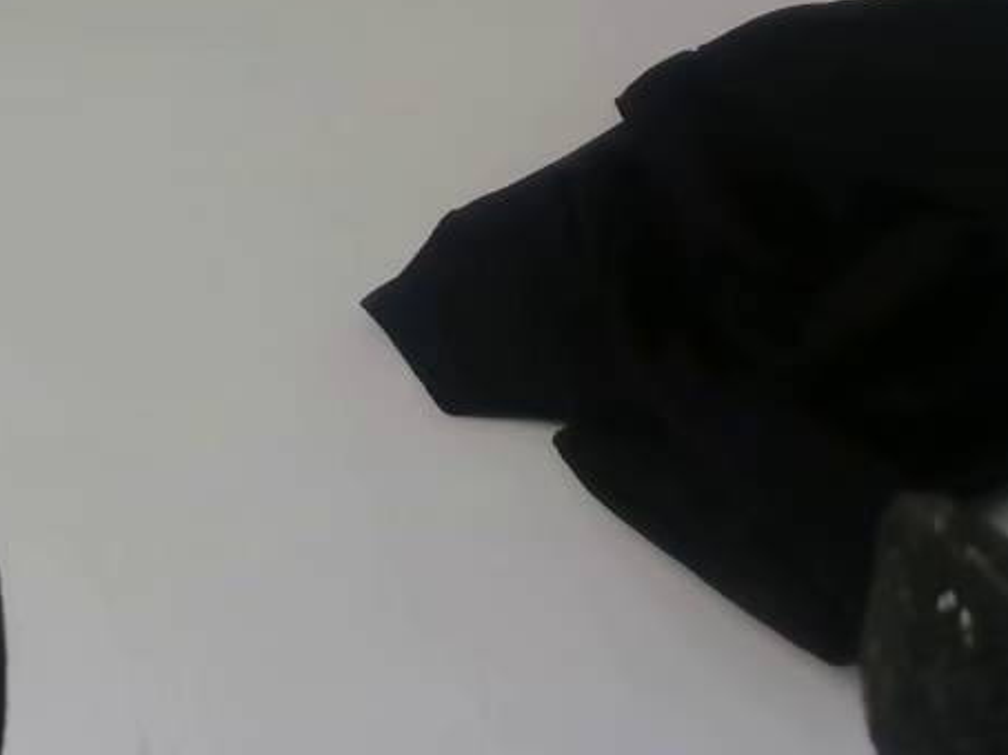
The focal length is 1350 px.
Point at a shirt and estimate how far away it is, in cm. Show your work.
Position in the image: (789, 334)
Endpoints: (634, 83), (993, 490)
Size in pixels = √((993 − 634)² + (490 − 83)²) = 543 px
Physical size ≈ 15.9 cm
Distance from the camera = focal length × physical size / size in pixels = 1350 × 15.9 / 543 = 39.5 cm
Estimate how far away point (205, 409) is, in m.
0.438
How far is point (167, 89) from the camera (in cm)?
53.1
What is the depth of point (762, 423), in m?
0.385
